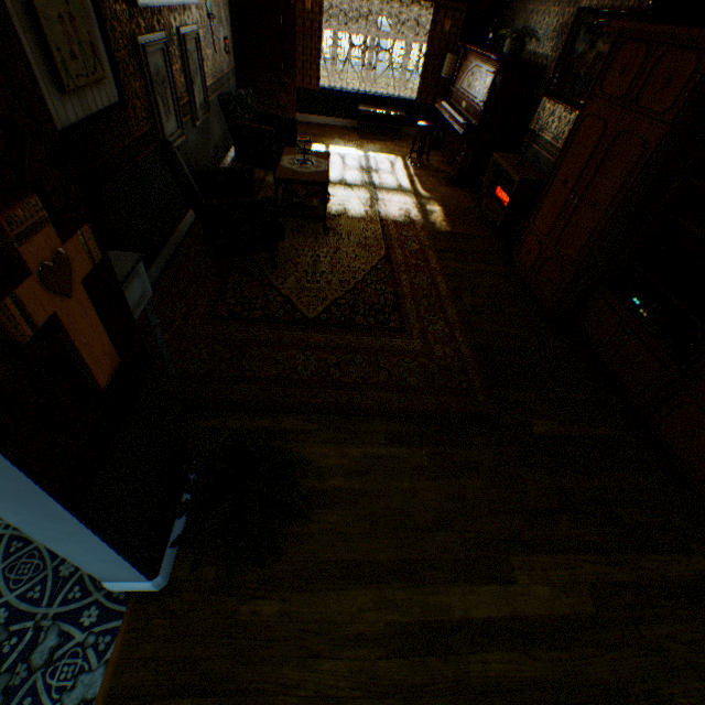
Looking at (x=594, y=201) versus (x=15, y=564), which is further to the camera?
(x=594, y=201)

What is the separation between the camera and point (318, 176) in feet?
15.3

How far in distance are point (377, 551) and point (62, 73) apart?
364 cm

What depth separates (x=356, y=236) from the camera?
5.12 metres

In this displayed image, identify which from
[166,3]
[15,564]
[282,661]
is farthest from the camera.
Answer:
[166,3]

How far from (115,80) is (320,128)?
23.9 ft

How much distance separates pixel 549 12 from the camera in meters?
6.06

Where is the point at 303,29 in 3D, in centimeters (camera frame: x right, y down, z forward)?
(-111, -734, 801)

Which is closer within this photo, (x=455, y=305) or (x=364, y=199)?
(x=455, y=305)

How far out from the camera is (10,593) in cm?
190

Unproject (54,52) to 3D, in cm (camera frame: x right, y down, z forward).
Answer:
(-183, -185, 217)

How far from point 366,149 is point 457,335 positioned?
21.2 ft

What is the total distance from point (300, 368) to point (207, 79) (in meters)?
4.93

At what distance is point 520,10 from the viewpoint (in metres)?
7.00

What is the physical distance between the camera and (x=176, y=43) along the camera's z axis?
4.12 m

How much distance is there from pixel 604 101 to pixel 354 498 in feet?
14.6

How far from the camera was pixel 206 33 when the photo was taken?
5066 mm

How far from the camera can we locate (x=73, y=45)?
232 cm

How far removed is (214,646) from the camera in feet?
6.04

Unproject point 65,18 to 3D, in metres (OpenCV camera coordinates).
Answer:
(-1.83, -2.13, 2.24)

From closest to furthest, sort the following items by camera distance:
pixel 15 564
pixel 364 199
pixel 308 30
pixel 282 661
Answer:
pixel 282 661
pixel 15 564
pixel 364 199
pixel 308 30

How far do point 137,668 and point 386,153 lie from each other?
30.1 feet

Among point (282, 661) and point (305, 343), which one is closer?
point (282, 661)
